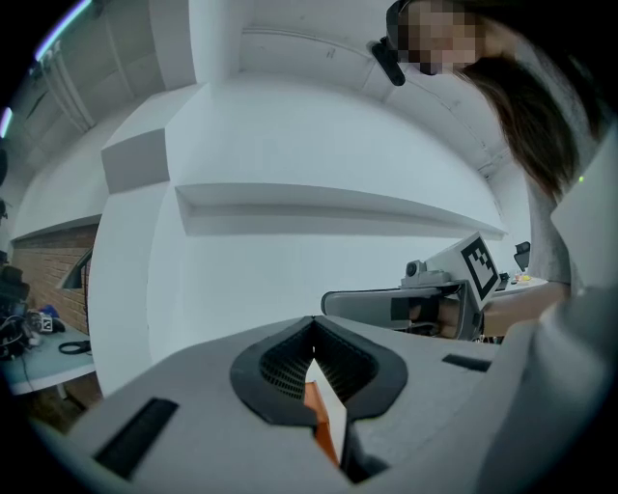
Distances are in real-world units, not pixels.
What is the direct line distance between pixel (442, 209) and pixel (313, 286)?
Measured point to point, pixel (442, 209) and pixel (313, 286) are 1022 millimeters apart.
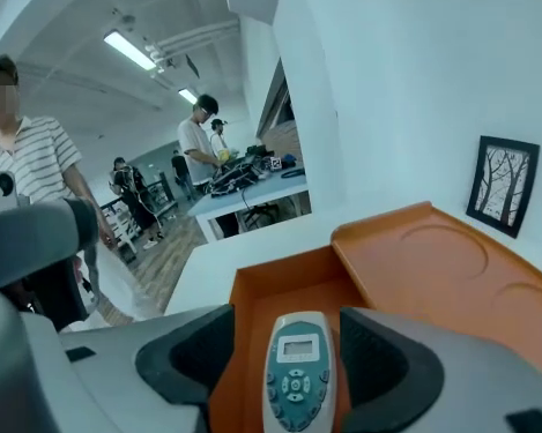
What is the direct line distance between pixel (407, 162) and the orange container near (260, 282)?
Measured point to point, pixel (407, 162) and the orange container near (260, 282) are 410 millimeters apart.
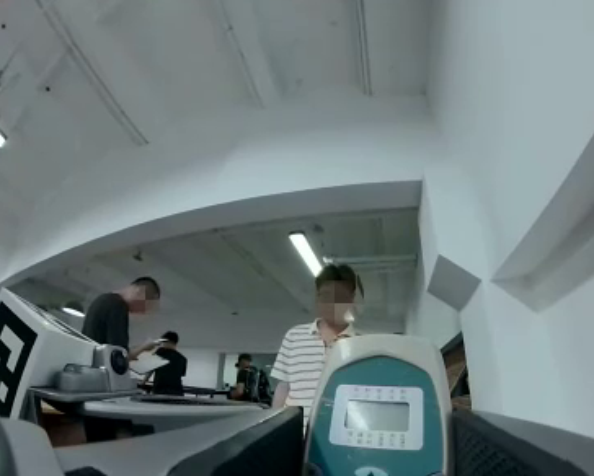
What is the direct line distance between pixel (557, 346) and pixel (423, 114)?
Measured point to point, pixel (557, 346) and pixel (423, 114) are 1683 millimeters apart.
